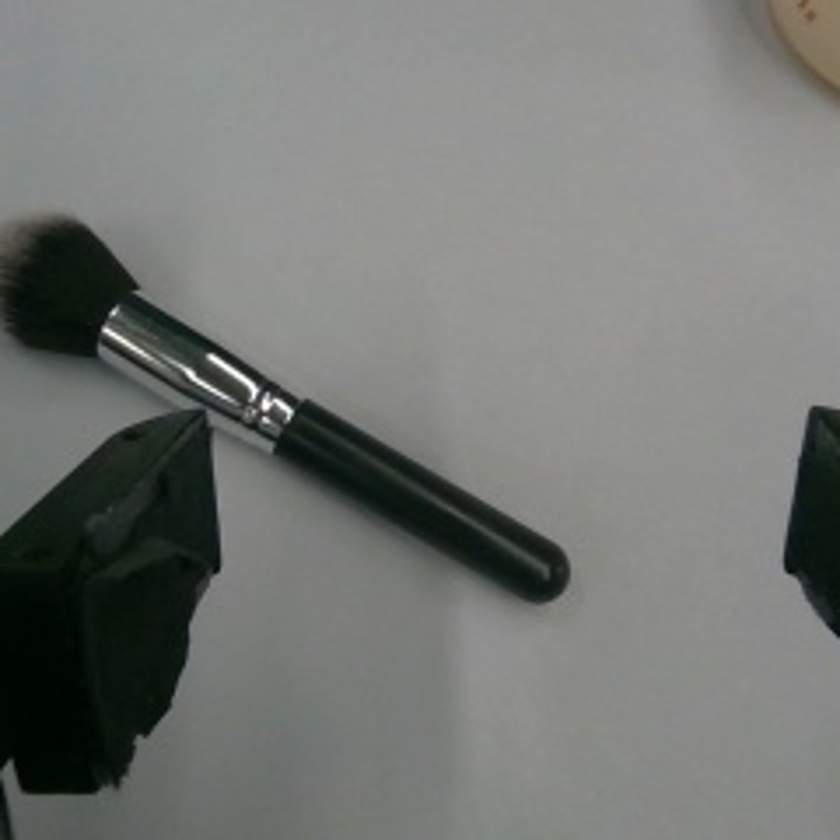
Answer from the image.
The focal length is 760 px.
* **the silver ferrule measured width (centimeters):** 1.6
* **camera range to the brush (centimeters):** 18.5
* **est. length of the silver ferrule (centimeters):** 5.1
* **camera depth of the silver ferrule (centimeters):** 18.7
